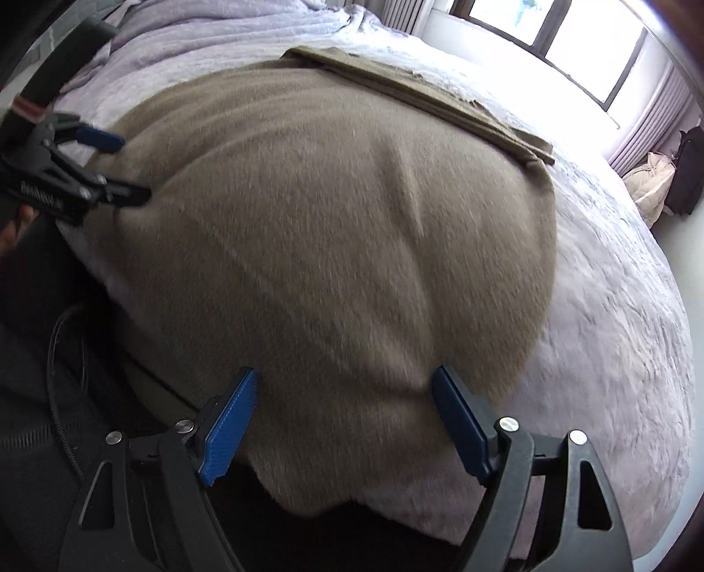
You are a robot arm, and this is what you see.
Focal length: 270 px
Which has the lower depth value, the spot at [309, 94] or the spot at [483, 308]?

Closer: the spot at [483, 308]

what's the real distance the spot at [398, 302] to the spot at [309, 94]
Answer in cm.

Roughly 21.6 cm.

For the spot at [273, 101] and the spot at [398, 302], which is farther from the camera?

It's the spot at [273, 101].

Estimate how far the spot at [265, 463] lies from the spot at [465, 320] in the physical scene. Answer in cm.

It comes to 10.9 cm.

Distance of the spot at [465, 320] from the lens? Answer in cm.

About 11.1 cm from the camera.

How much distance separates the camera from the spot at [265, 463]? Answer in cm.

Maybe 10.1 cm.

